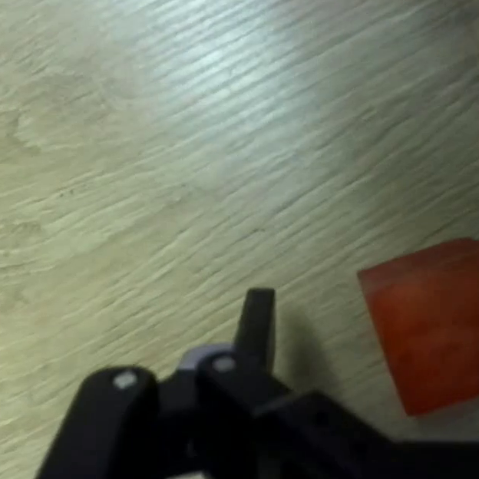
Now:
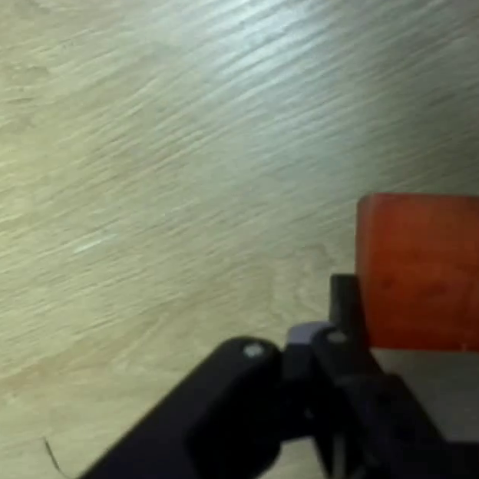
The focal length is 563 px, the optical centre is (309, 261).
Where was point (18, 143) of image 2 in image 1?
[7, 326]
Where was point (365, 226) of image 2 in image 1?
moved
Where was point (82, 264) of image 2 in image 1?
out of view
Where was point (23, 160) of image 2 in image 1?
[14, 348]
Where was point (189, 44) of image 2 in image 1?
[228, 183]
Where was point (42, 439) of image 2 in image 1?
out of view
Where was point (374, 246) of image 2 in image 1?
moved
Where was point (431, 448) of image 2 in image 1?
on the gripper
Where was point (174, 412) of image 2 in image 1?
on the gripper
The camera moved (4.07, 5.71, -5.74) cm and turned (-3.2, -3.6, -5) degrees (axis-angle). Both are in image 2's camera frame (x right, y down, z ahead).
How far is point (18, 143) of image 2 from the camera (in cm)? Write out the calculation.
Same point in image 1: (7, 326)
Lens distortion: small
Corrected for the turn = (7, 326) rotated by (3.2, 3.6, 5) degrees = (49, 269)
Shift in y = 269 − 143 = 126 px
Pixels from centre = 269 − 261 = 8 px
Depth = (focal length × move down − pixels from centre × move ahead) / shift = (563 × 5.71 − 8 × (-5.74)) / 126 = (3214.73 − (-45.92)) / 126 = 3260.65 / 126 = 25.9 cm
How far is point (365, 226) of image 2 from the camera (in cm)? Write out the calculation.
Same point in image 1: it moved, so can't triangulate
Depth ≈ 15.7 cm
